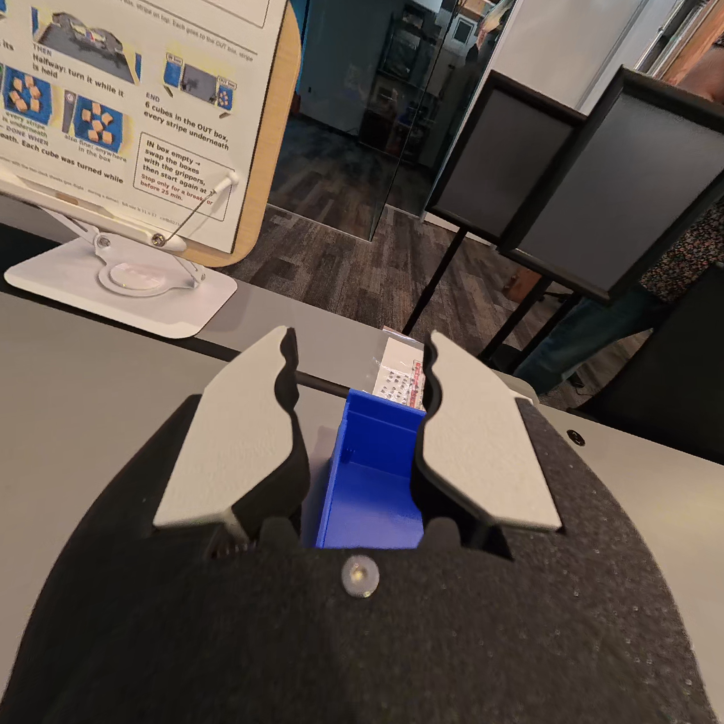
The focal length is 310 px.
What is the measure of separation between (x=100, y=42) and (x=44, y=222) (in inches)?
13.19

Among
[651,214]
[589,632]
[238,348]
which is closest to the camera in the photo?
[589,632]

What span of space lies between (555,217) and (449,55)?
4.784m

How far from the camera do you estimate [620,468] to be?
0.562m

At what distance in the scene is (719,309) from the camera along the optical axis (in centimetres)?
70.9

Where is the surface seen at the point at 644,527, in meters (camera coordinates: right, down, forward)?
(0.427, 0.250, 0.479)

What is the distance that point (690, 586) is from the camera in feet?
1.418

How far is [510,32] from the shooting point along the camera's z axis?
2671 mm

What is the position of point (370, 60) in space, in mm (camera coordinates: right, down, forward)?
(128, -4473, 4596)

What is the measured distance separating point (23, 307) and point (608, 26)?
4.338 m

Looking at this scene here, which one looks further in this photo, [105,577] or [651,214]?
[651,214]

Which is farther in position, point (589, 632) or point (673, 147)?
point (673, 147)

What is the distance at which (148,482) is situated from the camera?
0.216ft

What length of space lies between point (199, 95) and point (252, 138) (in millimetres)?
51

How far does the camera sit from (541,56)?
275.3 centimetres

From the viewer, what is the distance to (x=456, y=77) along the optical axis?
3.595 metres

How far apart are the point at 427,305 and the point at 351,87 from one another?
4.679m

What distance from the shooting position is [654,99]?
0.474 meters

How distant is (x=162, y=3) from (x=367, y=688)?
0.410 metres

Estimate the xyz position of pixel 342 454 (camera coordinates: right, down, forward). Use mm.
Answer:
(-21, 100, 345)

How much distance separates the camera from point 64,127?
10.58 inches

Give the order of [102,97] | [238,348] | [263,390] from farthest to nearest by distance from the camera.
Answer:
[238,348], [102,97], [263,390]

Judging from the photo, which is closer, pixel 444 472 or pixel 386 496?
pixel 444 472
